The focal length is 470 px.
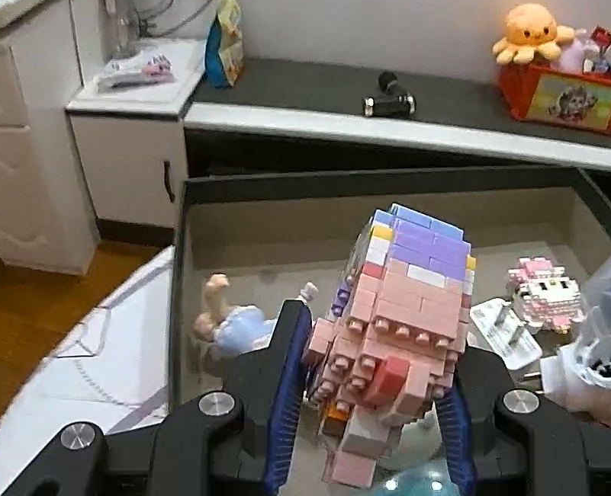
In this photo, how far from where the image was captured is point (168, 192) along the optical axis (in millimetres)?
1130

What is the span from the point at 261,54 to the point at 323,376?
128.5 centimetres

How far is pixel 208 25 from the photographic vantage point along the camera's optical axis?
3.847 feet

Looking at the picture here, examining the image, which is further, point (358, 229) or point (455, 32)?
point (455, 32)

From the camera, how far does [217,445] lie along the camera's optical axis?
7.5 centimetres

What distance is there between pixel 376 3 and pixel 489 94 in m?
0.399

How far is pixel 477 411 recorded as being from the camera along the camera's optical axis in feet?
0.253

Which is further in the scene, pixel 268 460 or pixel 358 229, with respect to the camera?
pixel 358 229

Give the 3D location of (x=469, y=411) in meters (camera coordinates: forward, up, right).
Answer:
(0.078, -0.030, 0.029)

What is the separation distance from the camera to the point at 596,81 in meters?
0.971

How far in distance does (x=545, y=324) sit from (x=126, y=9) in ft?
3.964

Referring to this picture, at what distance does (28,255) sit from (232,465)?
1299mm

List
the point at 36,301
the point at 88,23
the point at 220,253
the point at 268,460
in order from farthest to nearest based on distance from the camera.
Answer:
1. the point at 36,301
2. the point at 88,23
3. the point at 220,253
4. the point at 268,460

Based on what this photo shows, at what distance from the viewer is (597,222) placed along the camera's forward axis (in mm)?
284

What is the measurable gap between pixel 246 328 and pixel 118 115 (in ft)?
2.968

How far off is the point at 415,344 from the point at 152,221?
1213 millimetres

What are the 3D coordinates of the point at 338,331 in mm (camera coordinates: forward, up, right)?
(90, -16, 6)

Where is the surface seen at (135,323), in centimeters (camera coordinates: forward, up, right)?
(26.5, -4.6, -10.1)

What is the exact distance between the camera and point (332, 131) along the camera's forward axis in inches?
38.71

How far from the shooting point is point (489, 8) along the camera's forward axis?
1071 millimetres

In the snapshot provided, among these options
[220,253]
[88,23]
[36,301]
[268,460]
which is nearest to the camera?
[268,460]

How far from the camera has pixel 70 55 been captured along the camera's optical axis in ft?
3.082

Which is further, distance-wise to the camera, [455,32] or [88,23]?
[455,32]
